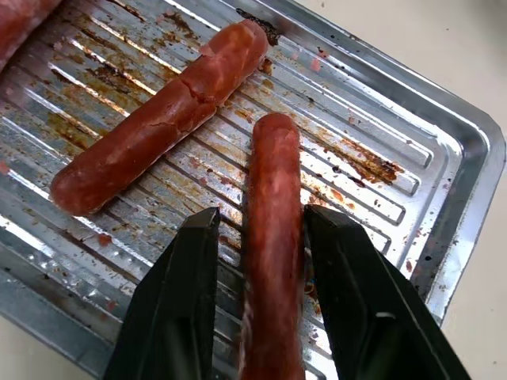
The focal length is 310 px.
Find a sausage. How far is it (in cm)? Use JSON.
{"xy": [270, 355], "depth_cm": 7.9}
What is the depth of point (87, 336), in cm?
9.5
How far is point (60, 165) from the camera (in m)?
0.111
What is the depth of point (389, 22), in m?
0.150
